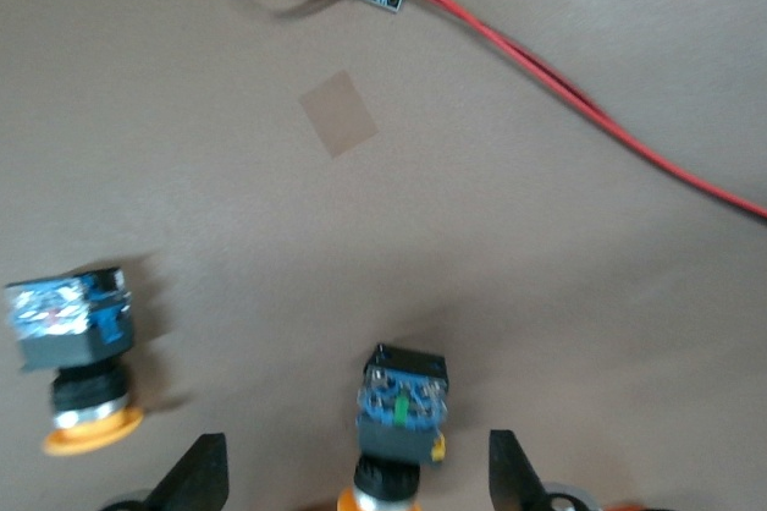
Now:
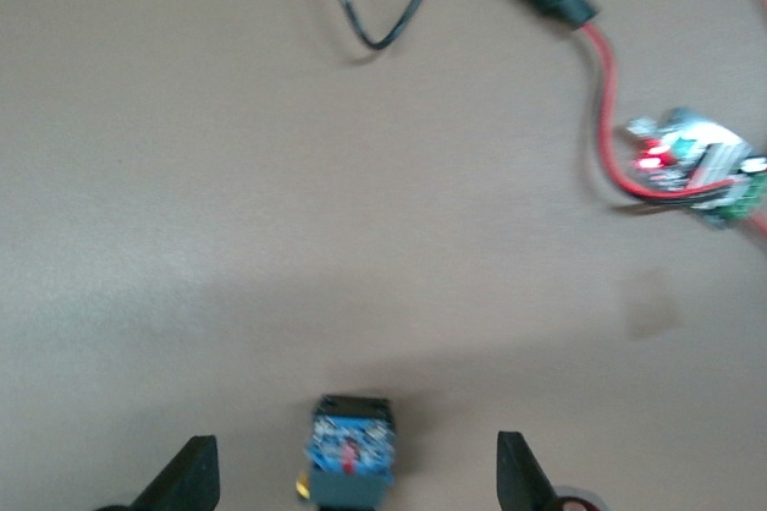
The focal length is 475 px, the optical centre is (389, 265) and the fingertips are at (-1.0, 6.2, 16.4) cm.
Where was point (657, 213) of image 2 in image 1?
[326, 8]
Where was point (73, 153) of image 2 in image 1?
out of view
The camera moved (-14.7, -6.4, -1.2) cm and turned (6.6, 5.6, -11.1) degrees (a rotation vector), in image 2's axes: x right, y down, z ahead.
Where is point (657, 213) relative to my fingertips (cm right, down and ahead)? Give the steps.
Match in image 1: (326, 8)
Lens distortion: small
Without the rotation = (326, 8) rotated by (-6.6, -5.6, 11.1) degrees = (327, 61)
Shift in x = 327 - 657 = -330 px
Pixels from centre = 327 - 389 = -62 px
Depth = (focal length × move right - pixels from centre × move ahead) / shift = (475 × (-14.7) - (-62) × (-1.2)) / (-330) = (-6982.5 - 74.4) / (-330) = -7056.9 / (-330) = 21.4 cm
Right of the camera = (x - centre x) × depth / focal length = (657 - 389) × 21.4 / 475 = 12.1 cm
Down from the camera = (y - centre y) × depth / focal length = (213 - 265) × 21.4 / 475 = -2.3 cm
Offset = (right, down, depth) - fingertips = (12.1, -2.3, 21.4) - (-1.0, 6.2, 16.4) = (13.1, -8.5, 5.0) cm
Is that point where the fingertips would close? no
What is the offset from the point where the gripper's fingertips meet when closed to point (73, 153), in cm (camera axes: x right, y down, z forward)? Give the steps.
Match in image 1: out of view, so can't triangulate
Depth ≈ 21.8 cm
Right of the camera ≈ -14.7 cm
Down from the camera ≈ -5.2 cm
Offset = (right, down, depth) - fingertips = (-14.7, -5.2, 21.8) - (-1.0, 6.2, 16.4) = (-13.7, -11.4, 5.4) cm
Is that point where the fingertips would close? no
